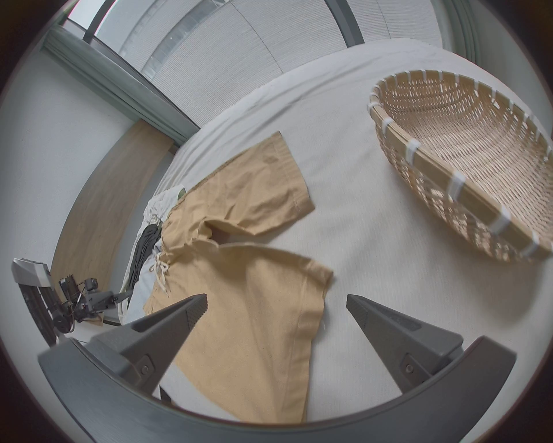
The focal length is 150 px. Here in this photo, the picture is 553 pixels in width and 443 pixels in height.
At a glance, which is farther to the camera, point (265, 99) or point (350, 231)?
point (265, 99)

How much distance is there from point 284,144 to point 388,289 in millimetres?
288

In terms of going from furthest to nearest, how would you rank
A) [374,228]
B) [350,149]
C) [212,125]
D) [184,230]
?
[212,125] → [184,230] → [350,149] → [374,228]

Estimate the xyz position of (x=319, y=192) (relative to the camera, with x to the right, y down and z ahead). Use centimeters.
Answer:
(5.7, -4.0, 19.2)

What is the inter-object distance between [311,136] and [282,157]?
0.07m

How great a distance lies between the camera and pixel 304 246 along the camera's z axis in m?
0.17

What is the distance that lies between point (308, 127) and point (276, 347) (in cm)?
35.5

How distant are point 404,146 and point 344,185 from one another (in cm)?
10.1

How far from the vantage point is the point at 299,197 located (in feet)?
0.64

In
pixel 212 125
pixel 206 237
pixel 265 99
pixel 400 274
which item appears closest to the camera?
pixel 400 274

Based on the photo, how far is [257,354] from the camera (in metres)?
0.14

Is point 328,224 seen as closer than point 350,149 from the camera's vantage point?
Yes

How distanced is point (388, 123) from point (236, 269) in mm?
238

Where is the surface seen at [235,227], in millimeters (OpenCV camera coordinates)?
(-57, 7, 204)

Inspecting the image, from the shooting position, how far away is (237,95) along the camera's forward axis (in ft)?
2.94

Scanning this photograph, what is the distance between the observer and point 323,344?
11.7 centimetres

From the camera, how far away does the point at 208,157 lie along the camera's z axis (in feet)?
1.67

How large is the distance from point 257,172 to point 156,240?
0.42m

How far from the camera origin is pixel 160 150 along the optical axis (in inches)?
38.83

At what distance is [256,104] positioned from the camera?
526 mm

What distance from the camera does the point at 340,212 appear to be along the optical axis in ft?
0.54

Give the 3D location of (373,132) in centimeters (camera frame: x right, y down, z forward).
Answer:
(15.0, -13.8, 18.3)

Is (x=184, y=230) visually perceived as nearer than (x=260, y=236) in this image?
No
